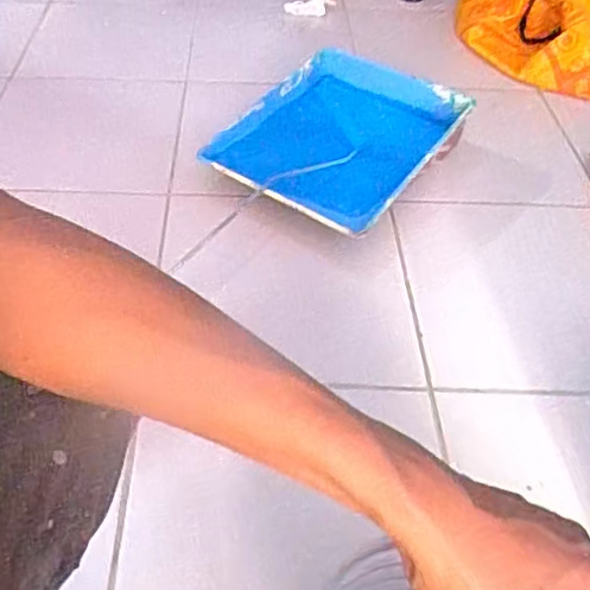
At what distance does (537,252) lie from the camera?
91.0 cm

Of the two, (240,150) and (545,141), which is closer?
(240,150)

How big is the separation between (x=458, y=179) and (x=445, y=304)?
0.620 feet

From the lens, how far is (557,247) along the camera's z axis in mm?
902

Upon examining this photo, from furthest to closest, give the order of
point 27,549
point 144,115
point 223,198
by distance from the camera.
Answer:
point 144,115
point 223,198
point 27,549

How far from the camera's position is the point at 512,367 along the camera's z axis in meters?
0.927

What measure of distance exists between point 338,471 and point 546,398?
1.651ft

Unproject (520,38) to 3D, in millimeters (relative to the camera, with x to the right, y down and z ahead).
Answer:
(382, -438, 1135)

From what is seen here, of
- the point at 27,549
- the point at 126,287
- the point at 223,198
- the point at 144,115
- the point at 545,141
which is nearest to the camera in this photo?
the point at 126,287

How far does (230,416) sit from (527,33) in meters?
1.055

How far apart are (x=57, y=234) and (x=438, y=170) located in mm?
754

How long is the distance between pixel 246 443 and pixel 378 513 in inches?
2.49

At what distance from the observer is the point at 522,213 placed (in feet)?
2.963

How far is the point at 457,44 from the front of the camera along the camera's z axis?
115.1cm

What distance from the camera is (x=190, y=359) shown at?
11.59 inches

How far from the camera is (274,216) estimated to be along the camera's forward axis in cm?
82.8

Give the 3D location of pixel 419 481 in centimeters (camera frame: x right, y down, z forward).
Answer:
(5.2, 7.9, 30.4)

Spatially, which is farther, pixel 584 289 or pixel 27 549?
pixel 584 289

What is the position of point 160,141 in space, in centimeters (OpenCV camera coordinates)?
(-26.9, -30.8, 130.0)

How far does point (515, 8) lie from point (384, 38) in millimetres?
227

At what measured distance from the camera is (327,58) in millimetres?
981

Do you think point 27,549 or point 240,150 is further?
point 240,150

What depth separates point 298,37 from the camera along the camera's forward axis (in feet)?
4.114
